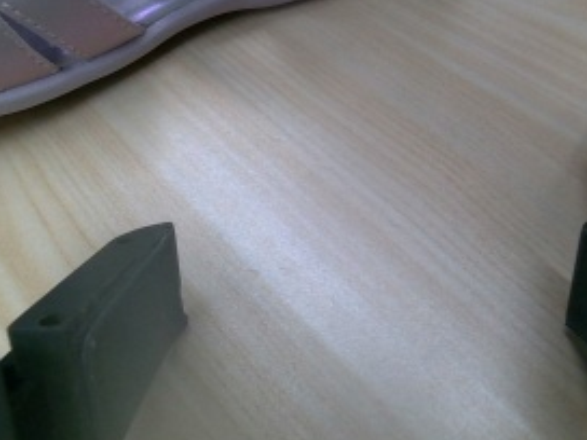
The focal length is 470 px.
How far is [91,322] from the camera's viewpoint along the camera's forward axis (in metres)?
0.063

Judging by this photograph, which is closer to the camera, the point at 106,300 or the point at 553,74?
the point at 106,300

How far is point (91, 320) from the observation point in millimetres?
63

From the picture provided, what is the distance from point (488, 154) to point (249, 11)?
0.285ft

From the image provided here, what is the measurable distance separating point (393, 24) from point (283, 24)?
3.4 cm

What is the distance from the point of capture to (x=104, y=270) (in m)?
0.074

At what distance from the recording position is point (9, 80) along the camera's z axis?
12.0 centimetres

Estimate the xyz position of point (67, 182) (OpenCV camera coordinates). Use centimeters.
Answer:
(-5.6, -1.0, 12.3)

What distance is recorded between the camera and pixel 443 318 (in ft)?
0.320

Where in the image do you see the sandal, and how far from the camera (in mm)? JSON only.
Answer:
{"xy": [37, 26], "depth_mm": 116}

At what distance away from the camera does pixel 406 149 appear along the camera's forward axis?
120 mm

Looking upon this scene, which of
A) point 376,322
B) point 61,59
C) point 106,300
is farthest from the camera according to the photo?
point 61,59

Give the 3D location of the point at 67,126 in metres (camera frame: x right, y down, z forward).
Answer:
(-0.061, -0.025, 0.132)

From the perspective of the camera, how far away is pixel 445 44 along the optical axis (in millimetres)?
137

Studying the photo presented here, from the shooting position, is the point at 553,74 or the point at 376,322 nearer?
the point at 376,322

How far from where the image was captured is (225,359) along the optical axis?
9.8 cm

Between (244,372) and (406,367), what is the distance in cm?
3.3

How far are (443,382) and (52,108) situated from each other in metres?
0.124
